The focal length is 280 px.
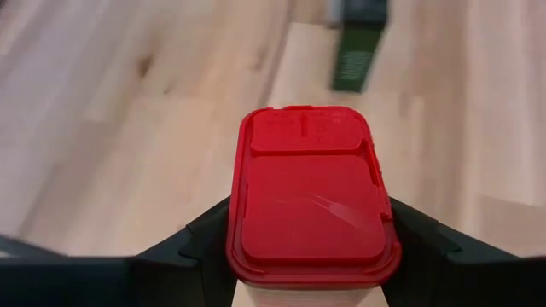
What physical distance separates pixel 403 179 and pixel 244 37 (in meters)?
0.210

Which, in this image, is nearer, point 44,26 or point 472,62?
point 472,62

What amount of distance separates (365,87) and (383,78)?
0.020m

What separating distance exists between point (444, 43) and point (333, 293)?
0.935 feet

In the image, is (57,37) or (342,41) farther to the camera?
(57,37)

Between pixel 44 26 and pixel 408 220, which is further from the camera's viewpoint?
pixel 44 26

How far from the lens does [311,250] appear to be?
7.2cm

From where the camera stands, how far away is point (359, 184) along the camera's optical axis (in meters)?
0.083

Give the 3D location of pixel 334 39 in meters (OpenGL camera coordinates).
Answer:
(0.061, 0.119, -0.281)

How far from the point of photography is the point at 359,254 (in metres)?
0.071

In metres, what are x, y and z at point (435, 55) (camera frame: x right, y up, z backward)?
(0.156, 0.099, -0.266)

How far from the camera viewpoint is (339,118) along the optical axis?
0.099 meters

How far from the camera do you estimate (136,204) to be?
234mm

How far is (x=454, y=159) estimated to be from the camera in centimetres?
22.9

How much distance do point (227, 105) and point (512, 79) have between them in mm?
264

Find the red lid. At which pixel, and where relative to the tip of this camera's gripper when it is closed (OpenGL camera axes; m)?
(311, 196), offset (0.001, 0.007, 0.027)

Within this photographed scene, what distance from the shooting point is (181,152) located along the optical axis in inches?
9.79

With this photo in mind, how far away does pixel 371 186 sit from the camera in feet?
0.271
